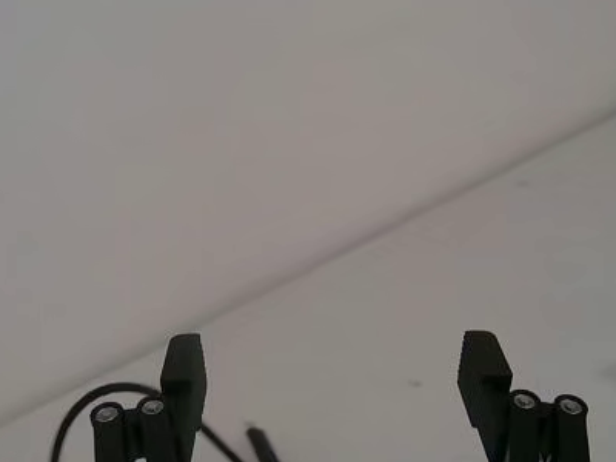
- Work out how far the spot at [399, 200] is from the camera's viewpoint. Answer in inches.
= 23.8
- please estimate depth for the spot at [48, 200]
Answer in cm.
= 39.5
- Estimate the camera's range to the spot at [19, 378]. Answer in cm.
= 42.4
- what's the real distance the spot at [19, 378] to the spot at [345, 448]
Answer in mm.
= 237
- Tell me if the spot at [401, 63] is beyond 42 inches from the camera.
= no
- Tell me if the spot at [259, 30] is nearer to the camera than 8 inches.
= no
